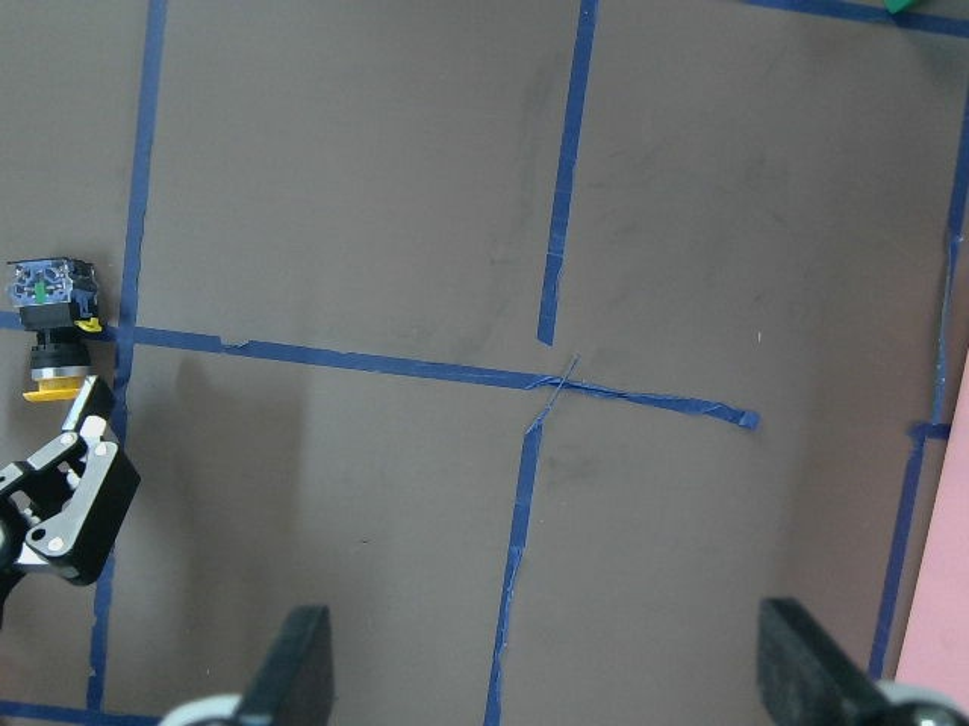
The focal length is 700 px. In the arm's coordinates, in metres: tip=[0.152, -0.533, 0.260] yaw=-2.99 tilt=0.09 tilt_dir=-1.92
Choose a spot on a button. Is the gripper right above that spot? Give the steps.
Button: pixel (49, 325)
Where the gripper would land: (493, 452)
Error right in the image ~ -0.237 m
Error up in the image ~ 0.080 m
Image right, in the arm's axes = (cos(yaw), sin(yaw)) = (cos(-2.99), sin(-2.99)) = (-0.989, -0.151)
Image up, in the arm's axes = (-sin(yaw), cos(yaw)) = (0.151, -0.989)
Move = error right * image right + error up * image up = -0.237 * (-0.989, -0.151) + 0.080 * (0.151, -0.989) = (0.246, -0.043) m
New position = tip + move = (0.152, -0.533) + (0.246, -0.043) = (0.398, -0.576) m
Distance to move = sqrt(0.246**2 + (-0.043)**2) = 0.250 m
Lined up (within 0.02 m)? 0.250 >= 0.02, so no
